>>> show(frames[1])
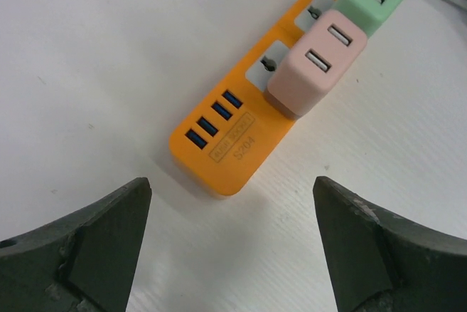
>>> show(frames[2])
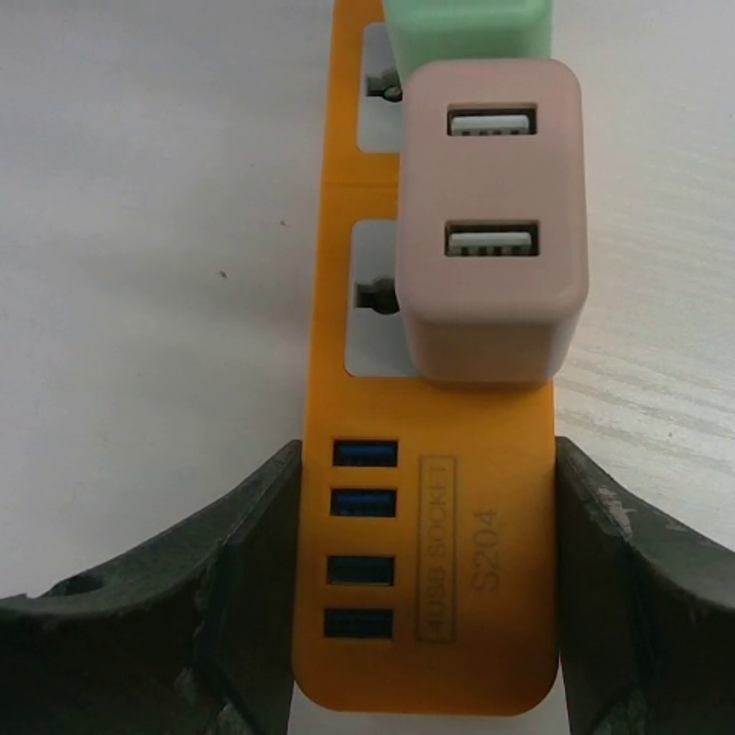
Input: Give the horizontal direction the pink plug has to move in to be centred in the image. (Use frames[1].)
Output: Left
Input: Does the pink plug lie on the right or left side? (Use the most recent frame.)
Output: Right
